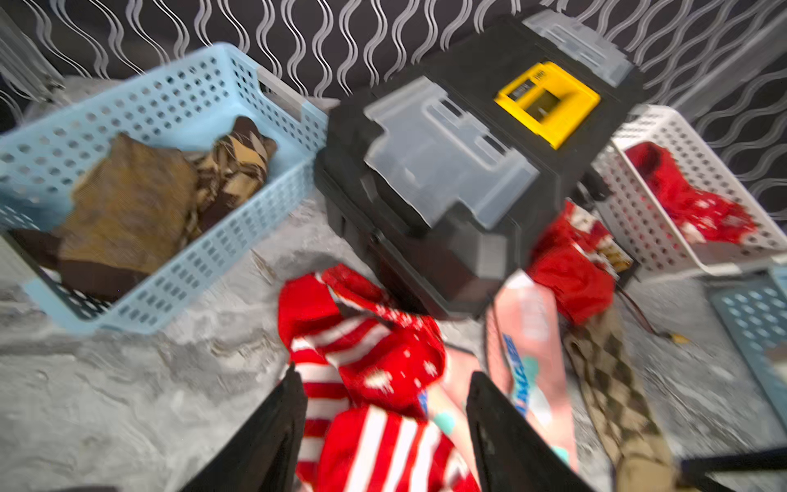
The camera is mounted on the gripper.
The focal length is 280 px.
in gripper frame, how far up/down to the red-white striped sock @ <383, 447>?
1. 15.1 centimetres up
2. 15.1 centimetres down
2
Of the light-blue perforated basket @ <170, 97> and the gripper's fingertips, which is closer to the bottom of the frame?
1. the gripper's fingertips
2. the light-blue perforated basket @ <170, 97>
1
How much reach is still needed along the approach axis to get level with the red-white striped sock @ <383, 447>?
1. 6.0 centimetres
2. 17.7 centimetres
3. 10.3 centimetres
1
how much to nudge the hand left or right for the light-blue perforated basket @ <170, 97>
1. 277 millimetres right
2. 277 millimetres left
2
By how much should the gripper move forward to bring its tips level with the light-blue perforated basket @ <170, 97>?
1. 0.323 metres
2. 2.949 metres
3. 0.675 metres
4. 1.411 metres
1
